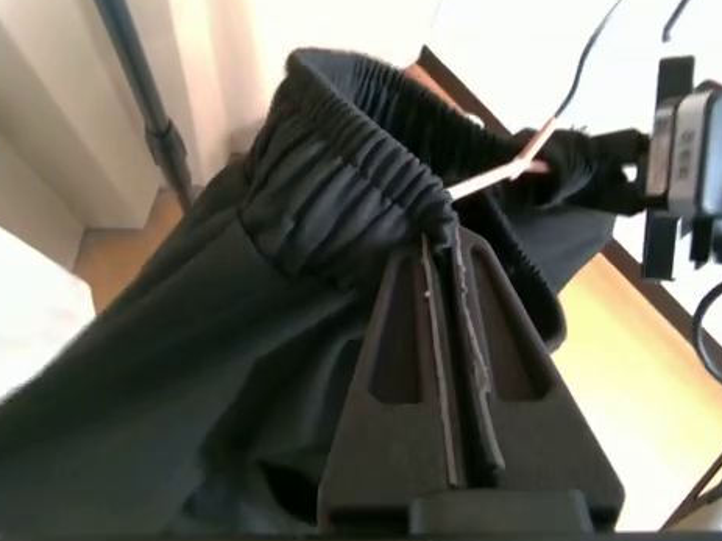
Q1. the depth at the spot at (183, 28) in m? Round it. Number only.
A1. 0.9

Q2. nearer the camera? the spot at (0, 67) or the spot at (632, 371)
A2. spot at (0, 67)

Q3. What is the direct line distance between the spot at (682, 312) and the spot at (0, 67) in m? Round it. Number only.
A3. 1.6

Q4. Range to the spot at (598, 318) in m? Round it. Number only.
A4. 1.4

Q5. How far apart, point to point, are the spot at (632, 371) and the spot at (109, 259) in m? Round it. Number only.
A5. 1.4

Q6. Find the depth of the spot at (682, 312). Use m. Round it. Number only.
A6. 1.3

Q7. From the camera, how far is the spot at (629, 343) in m? Round it. Number only.
A7. 1.3

Q8. how far between the spot at (598, 318) and the spot at (629, 343)
Use m. Round it. Number only.
A8. 0.1

